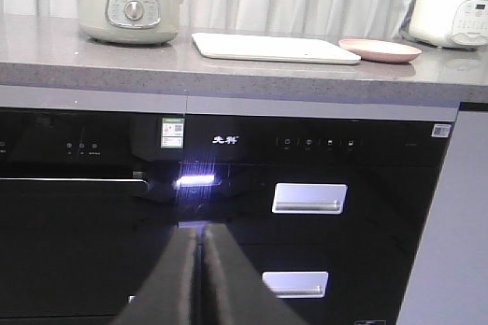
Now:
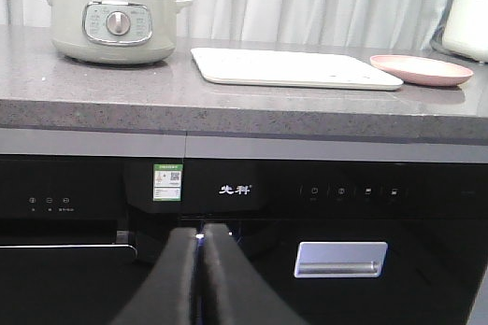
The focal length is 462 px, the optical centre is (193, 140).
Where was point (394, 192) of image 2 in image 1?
[350, 144]
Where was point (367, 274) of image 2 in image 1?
[332, 211]
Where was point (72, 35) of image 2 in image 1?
[97, 20]
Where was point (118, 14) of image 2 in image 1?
[134, 3]
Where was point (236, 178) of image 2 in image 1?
[226, 130]
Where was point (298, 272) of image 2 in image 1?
[276, 208]
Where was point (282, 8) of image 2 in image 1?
[271, 2]
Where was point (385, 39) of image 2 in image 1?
[360, 29]
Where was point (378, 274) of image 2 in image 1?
[340, 211]
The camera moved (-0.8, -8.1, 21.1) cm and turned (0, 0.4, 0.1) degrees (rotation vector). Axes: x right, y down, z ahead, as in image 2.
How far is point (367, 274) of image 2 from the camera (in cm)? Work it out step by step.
Same point in image 1: (332, 211)
Lens distortion: small
Without the rotation = (332, 211) rotated by (0, -0.4, -0.1) degrees = (329, 211)
Disparity in y = 211 − 274 = -63 px
Pixels from centre = 211 − 140 = 71 px
Depth = (focal length × move down − pixels from centre × move ahead) / disparity = (462 × (-8.1) − 71 × 21.1) / (-63) = (-3742.2 − 1498.1) / (-63) = -5240.3 / (-63) = 83.2 cm
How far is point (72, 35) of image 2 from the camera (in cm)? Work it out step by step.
Same point in image 1: (97, 20)
Lens distortion: small
Without the rotation = (97, 20) rotated by (0, -0.4, -0.1) degrees = (93, 20)
Disparity in x = 93 − 72 = 21 px
Pixels from centre = 93 − 193 = -100 px
Depth = (focal length × move right − pixels from centre × move ahead) / disparity = (462 × (-0.8) − (-100) × 21.1) / 21 = (-369.6 − (-2110)) / 21 = 1740.4 / 21 = 82.9 cm
